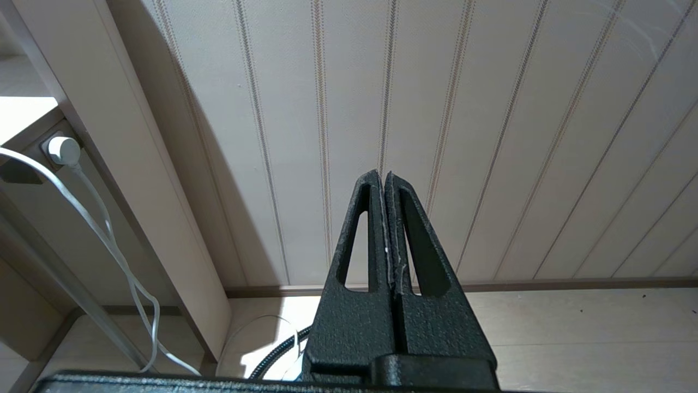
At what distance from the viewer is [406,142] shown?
0.662m

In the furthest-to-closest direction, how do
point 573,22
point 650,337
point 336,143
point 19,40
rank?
point 650,337, point 336,143, point 573,22, point 19,40

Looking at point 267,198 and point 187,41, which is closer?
point 187,41

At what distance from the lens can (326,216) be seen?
2.635 feet

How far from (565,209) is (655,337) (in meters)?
0.440

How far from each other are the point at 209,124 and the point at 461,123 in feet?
1.519

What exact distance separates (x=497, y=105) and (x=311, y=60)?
0.327 meters

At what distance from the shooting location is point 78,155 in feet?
1.420

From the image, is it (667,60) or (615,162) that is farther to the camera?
(615,162)

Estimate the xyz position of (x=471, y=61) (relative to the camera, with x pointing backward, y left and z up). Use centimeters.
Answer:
(-55.2, -19.4, 21.8)

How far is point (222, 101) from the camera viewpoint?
611 millimetres

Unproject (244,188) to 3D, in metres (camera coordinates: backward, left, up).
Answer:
(-0.750, 0.228, 0.021)

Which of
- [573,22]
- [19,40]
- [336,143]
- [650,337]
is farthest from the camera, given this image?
[650,337]

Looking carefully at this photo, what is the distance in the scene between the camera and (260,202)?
77.7cm

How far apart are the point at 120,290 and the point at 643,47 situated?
1216 millimetres

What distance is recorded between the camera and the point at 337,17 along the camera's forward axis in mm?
511

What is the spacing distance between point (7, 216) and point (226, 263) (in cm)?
57.0

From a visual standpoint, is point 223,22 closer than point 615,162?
Yes

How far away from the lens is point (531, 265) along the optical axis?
916mm

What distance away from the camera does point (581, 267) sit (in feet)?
3.024

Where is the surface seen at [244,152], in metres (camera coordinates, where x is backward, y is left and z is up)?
(-0.686, 0.209, 0.091)

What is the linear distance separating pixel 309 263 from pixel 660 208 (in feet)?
2.709

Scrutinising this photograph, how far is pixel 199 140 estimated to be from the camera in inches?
26.29
